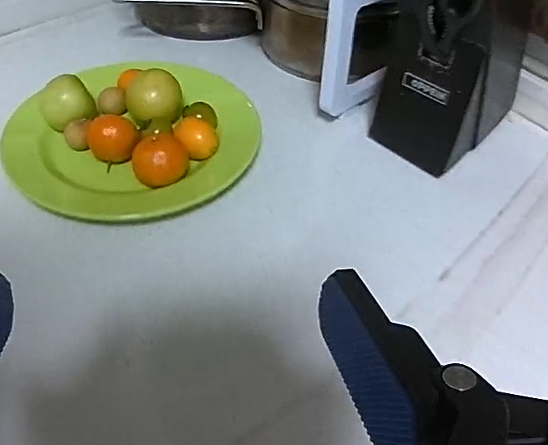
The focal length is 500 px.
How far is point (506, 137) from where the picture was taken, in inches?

18.3 in

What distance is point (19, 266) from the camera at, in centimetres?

30.6 cm

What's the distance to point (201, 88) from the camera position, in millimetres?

454 mm

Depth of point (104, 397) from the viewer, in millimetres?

252 mm

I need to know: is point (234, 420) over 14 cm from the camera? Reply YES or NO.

YES

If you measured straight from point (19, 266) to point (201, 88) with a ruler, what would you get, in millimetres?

241 mm

